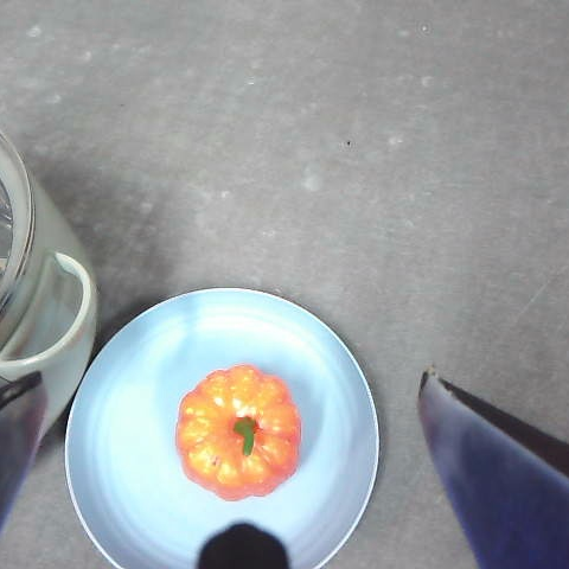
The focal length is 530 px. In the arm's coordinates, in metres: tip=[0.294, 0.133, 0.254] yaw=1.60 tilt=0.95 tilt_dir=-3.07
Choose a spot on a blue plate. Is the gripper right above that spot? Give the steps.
Blue plate: pixel (145, 515)
Spot straight below the gripper: (248, 533)
Error right in the picture ≈ -0.066 m
Error up in the picture ≈ 0.010 m
Picture right, in the arm's axes = (cos(yaw), sin(yaw)) = (cos(1.60), sin(1.60)) = (-0.029, 1.000)
Picture up, in the arm's axes = (-sin(yaw), cos(yaw)) = (-1.000, -0.029)
Move = error right × picture right + error up × picture up = -0.066 × (-0.029, 1.000) + 0.010 × (-1.000, -0.029) = (-0.008, -0.066) m
New position = tip + move = (0.294, 0.133) + (-0.008, -0.066) = (0.286, 0.067) m
Distance to move = √((-0.008)² + (-0.066)²) = 0.066 m
Lined up (within 0.02 m)? 0.066 ≥ 0.02, so no
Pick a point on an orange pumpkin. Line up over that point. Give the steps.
Orange pumpkin: pixel (240, 423)
Spot straight below the gripper: (248, 533)
Error right in the picture ≈ -0.004 m
Error up in the picture ≈ 0.049 m
Picture right, in the arm's axes = (cos(yaw), sin(yaw)) = (cos(1.60), sin(1.60)) = (-0.029, 1.000)
Picture up, in the arm's axes = (-sin(yaw), cos(yaw)) = (-1.000, -0.029)
Move = error right × picture right + error up × picture up = -0.004 × (-0.029, 1.000) + 0.049 × (-1.000, -0.029) = (-0.049, -0.005) m
New position = tip + move = (0.294, 0.133) + (-0.049, -0.005) = (0.245, 0.128) m
Distance to move = √((-0.049)² + (-0.005)²) = 0.049 m
Lined up before moving (within 0.02 m)? 0.049 ≥ 0.02, so no
